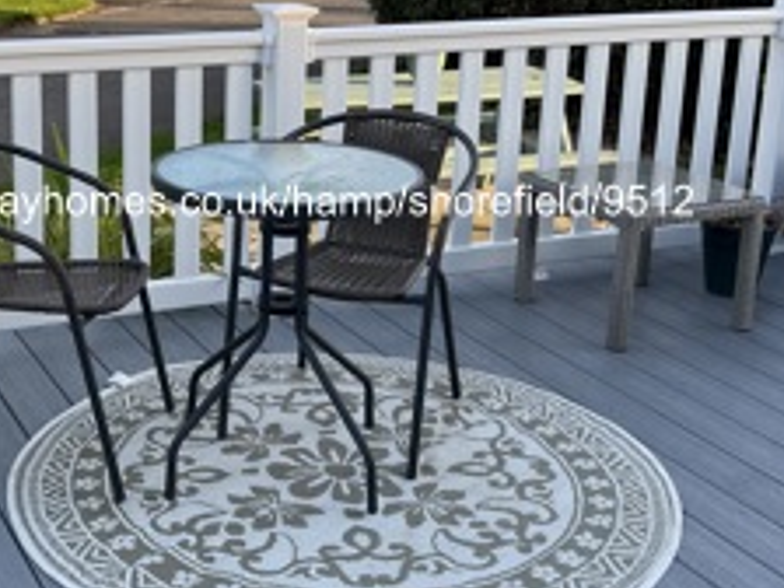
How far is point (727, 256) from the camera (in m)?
4.418
